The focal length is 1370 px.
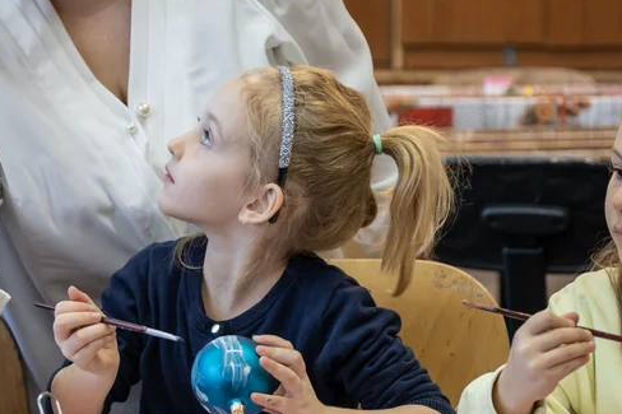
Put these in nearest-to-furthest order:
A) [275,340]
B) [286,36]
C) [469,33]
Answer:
[275,340] < [286,36] < [469,33]

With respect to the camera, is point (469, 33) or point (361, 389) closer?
point (361, 389)

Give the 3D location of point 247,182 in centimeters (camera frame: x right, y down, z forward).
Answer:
(-8, -3, 163)

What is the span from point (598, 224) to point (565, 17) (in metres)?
2.63

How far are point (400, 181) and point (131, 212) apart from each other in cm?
40

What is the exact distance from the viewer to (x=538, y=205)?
8.67 ft

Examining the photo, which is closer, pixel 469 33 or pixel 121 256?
pixel 121 256

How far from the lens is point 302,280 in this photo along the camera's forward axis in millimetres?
1657

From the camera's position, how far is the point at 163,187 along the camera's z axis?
1.70m

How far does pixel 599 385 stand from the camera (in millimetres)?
1620

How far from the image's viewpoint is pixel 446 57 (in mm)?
5202

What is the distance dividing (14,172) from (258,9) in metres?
0.41

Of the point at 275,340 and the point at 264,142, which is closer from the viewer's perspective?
the point at 275,340

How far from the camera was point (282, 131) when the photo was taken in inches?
64.2

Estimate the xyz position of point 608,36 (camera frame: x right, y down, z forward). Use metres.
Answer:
(1.11, -0.64, 5.13)

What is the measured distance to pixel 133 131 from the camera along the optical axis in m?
1.86

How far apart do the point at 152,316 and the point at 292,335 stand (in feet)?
0.63

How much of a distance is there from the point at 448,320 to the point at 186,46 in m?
0.52

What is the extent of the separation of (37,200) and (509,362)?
2.38 feet

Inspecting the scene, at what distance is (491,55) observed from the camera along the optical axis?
5.18 m

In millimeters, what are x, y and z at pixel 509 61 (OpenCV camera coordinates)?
(740, -544, 5134)

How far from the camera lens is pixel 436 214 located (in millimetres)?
1668

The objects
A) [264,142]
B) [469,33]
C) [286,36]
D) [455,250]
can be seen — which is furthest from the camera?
[469,33]
